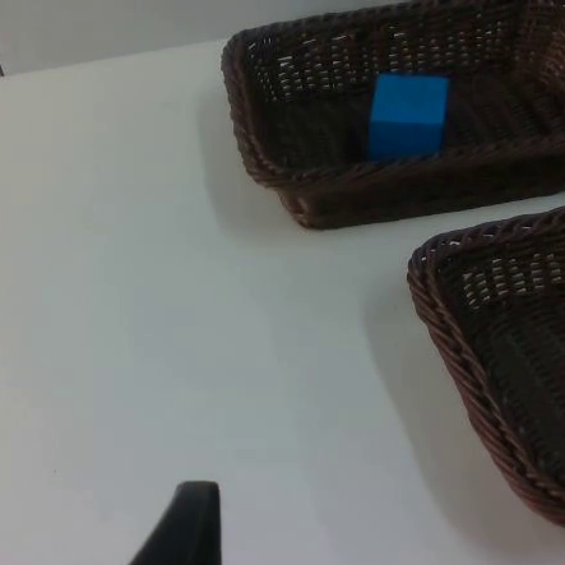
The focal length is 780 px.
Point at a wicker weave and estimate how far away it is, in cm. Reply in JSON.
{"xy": [529, 300], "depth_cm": 49.0}
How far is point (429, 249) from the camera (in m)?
0.46
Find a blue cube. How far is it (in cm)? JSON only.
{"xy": [407, 120], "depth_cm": 53.4}
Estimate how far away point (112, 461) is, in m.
0.46
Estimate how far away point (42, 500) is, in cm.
44.5
